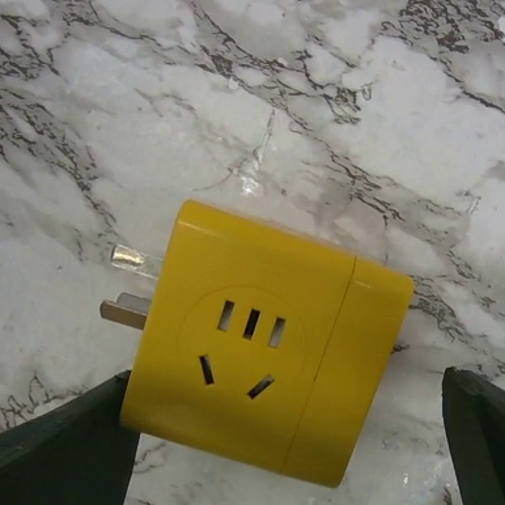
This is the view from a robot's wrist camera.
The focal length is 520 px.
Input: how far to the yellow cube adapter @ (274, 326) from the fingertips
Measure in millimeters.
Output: 31
